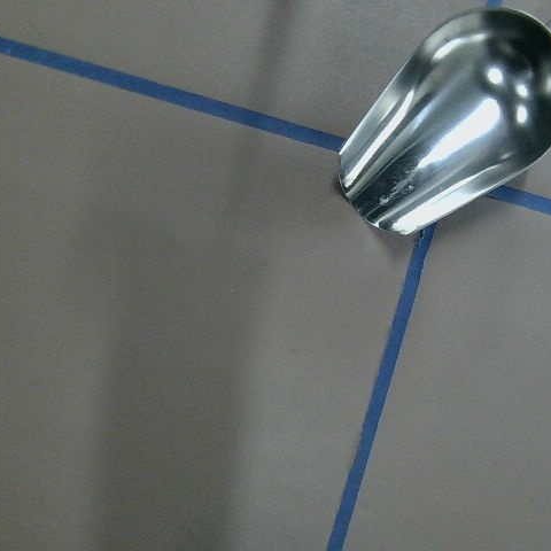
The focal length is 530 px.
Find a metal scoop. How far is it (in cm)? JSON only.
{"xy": [467, 116], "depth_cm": 32.2}
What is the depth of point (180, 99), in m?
0.34
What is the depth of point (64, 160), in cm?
33.6
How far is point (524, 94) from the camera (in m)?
0.32
